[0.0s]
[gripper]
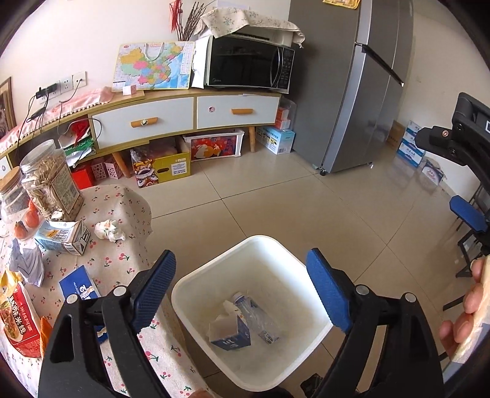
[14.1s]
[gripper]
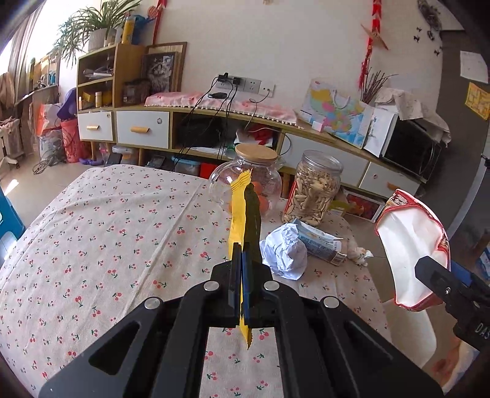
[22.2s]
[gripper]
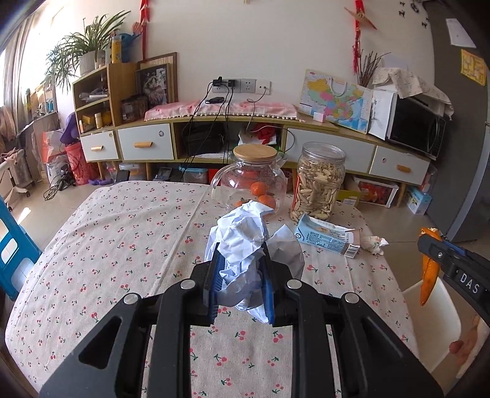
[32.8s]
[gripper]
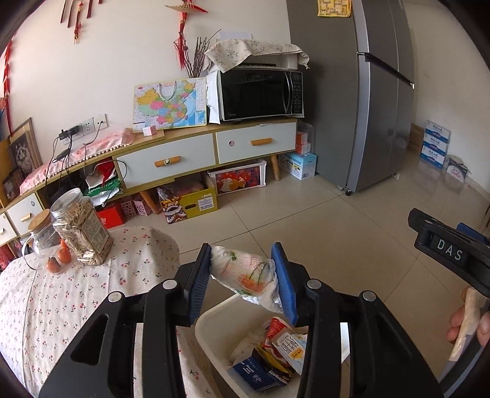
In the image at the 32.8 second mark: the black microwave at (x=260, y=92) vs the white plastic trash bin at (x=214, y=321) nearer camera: The white plastic trash bin
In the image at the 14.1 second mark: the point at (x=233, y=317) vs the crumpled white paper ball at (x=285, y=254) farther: The crumpled white paper ball at (x=285, y=254)
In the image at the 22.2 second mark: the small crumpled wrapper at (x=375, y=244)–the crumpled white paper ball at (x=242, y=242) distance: 32.6cm
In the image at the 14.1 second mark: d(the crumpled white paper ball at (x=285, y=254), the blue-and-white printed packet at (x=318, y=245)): 8.9cm
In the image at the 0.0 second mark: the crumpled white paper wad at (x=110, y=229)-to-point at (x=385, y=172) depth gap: 107.8cm
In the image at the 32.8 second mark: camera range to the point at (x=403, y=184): 107.5cm
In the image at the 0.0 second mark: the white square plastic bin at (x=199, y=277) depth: 29.6cm
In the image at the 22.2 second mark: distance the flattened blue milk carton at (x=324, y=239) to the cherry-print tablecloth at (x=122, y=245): 36.9cm
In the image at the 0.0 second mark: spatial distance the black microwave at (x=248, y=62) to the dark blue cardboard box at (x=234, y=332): 97.1cm
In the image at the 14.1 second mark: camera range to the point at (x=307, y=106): 92.5cm
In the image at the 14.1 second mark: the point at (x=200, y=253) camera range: 29.9cm
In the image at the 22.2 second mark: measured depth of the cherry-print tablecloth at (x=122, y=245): 30.3cm
